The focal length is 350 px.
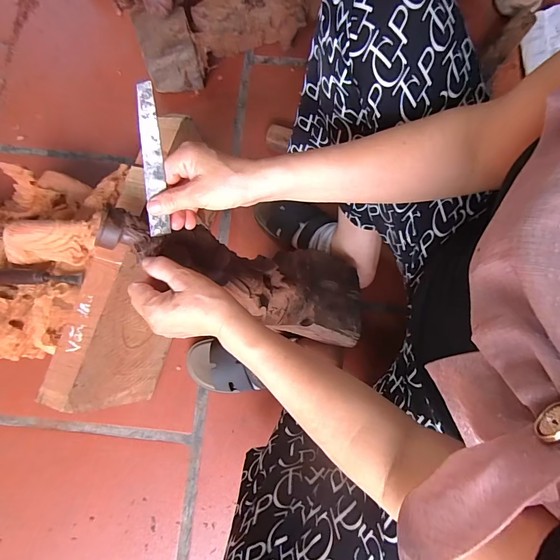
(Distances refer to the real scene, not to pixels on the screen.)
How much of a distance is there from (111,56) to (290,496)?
92.0 cm

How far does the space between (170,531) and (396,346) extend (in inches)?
19.22

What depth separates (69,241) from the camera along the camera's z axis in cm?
48.1

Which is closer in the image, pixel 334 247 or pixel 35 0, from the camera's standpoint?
pixel 334 247

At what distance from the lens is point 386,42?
334 millimetres

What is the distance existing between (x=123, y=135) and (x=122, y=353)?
1.676 feet

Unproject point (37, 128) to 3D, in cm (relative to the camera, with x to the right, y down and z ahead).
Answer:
(-50.5, -31.6, 72.7)

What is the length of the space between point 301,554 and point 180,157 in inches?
15.18

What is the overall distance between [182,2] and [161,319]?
2.115ft

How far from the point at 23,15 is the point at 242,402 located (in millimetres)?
963

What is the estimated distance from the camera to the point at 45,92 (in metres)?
0.739

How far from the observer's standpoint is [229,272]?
1.417 ft

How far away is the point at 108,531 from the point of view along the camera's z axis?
1.879ft

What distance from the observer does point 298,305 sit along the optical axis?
1.551ft

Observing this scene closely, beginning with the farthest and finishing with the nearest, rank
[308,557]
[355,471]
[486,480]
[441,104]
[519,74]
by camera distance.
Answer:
1. [519,74]
2. [441,104]
3. [308,557]
4. [355,471]
5. [486,480]

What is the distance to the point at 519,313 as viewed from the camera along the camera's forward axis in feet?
0.557

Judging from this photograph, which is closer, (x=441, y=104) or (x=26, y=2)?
(x=441, y=104)

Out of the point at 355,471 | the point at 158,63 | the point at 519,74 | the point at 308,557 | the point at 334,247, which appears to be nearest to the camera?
the point at 355,471

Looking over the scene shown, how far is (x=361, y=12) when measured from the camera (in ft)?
1.101

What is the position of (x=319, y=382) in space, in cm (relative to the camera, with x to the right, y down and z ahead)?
(3.6, 9.2, 31.4)

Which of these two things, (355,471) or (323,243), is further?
(323,243)

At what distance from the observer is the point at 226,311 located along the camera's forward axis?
34.4 centimetres

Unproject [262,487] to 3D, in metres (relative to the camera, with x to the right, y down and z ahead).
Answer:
(-0.021, 0.239, 0.402)
